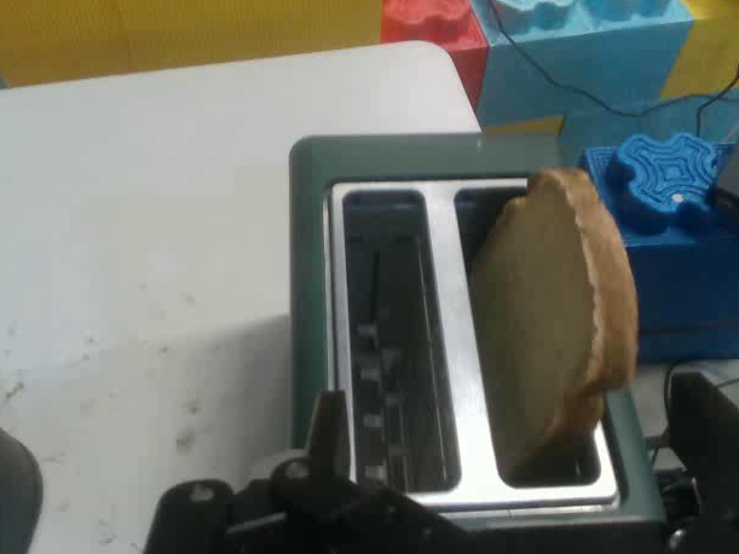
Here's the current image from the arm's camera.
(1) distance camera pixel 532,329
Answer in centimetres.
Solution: 27.2
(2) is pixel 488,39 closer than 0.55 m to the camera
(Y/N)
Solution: N
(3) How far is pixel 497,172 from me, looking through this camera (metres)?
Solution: 0.320
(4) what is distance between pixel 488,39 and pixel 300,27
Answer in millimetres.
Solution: 302
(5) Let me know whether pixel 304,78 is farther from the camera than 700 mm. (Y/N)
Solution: N
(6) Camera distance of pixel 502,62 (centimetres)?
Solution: 106.2
